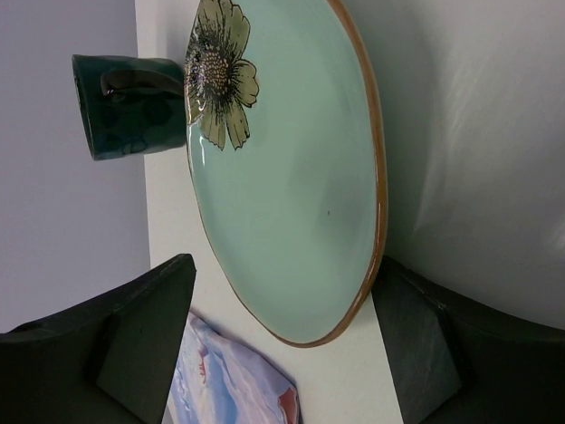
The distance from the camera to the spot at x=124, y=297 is 9.6 cm.
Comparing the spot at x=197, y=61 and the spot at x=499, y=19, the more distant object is the spot at x=197, y=61.
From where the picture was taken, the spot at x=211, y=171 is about 26.6 cm away.
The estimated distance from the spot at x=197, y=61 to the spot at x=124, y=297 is 19.0 cm.
